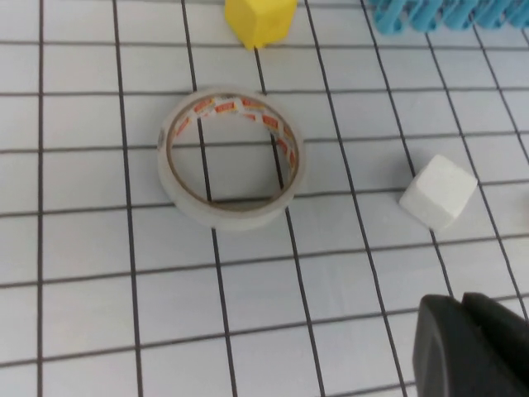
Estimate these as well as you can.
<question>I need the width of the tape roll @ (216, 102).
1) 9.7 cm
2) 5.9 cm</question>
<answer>1</answer>
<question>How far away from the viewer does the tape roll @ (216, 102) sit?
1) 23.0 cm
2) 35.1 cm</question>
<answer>2</answer>
